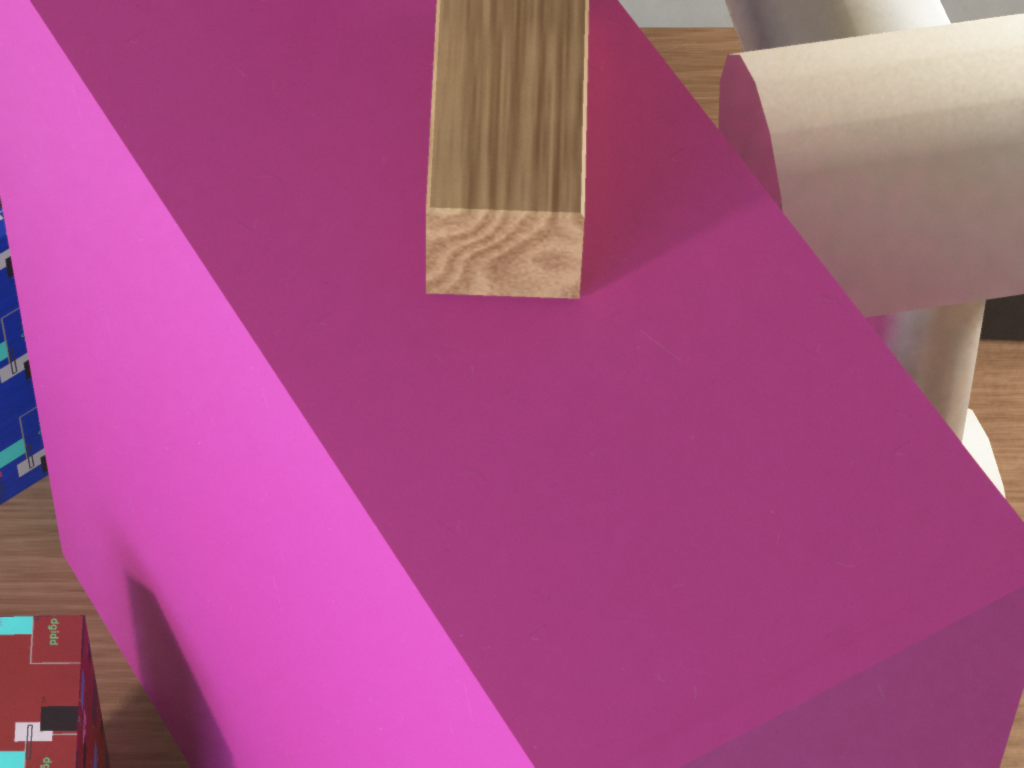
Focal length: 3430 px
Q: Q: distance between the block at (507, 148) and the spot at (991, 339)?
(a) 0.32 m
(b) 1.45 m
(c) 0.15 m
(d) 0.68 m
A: d
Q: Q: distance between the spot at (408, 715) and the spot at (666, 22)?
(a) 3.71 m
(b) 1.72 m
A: b
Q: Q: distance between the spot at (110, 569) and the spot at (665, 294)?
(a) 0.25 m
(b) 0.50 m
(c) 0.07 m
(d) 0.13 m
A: b
